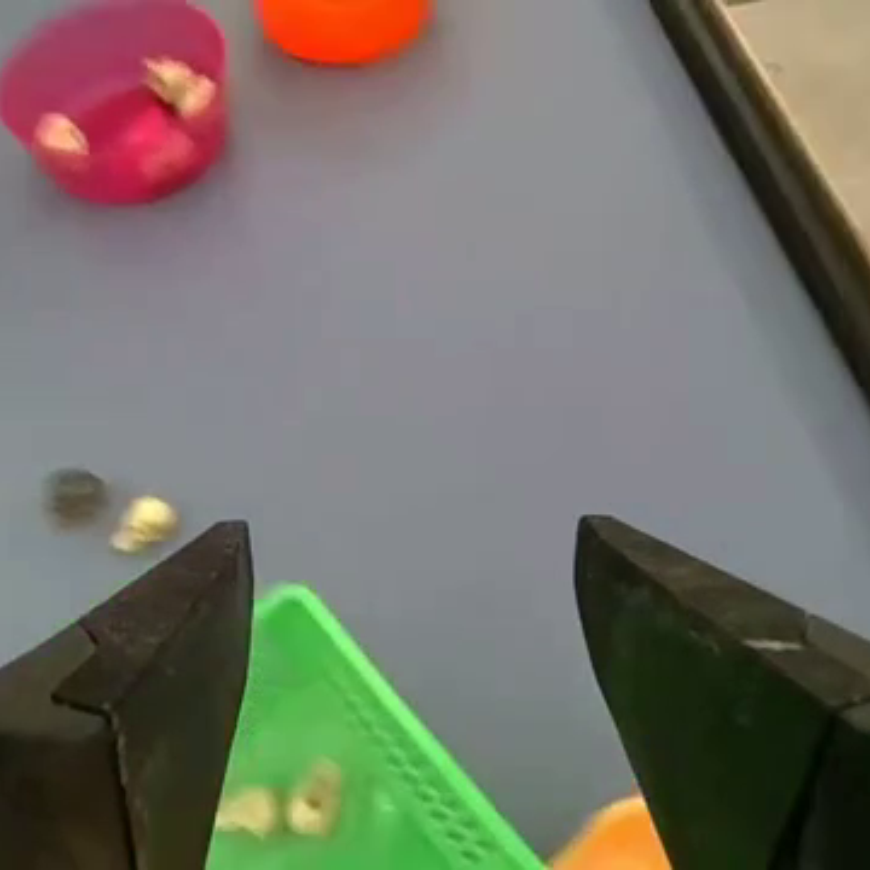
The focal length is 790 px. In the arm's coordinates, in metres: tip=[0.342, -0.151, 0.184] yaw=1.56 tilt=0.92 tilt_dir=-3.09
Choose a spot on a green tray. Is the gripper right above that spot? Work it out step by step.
Green tray: pixel (419, 822)
Spot straight below the gripper: (411, 744)
Gap right in the image: about 0.002 m
Gap up in the image: about -0.014 m
Image right, in the arm's axes = (cos(yaw), sin(yaw)) = (cos(1.56), sin(1.56)) = (0.011, 1.000)
Image up, in the arm's axes = (-sin(yaw), cos(yaw)) = (-1.000, 0.011)
Move = gap right * image right + gap up * image up = 0.002 * (0.011, 1.000) + (-0.014) * (-1.000, 0.011) = (0.014, 0.002) m
New position = tip + move = (0.342, -0.151) + (0.014, 0.002) = (0.356, -0.149) m
Distance to move = sqrt(0.014^2 + 0.002^2) = 0.014 m
Lined up (within 0.02 m)? 0.014 < 0.02, so yes
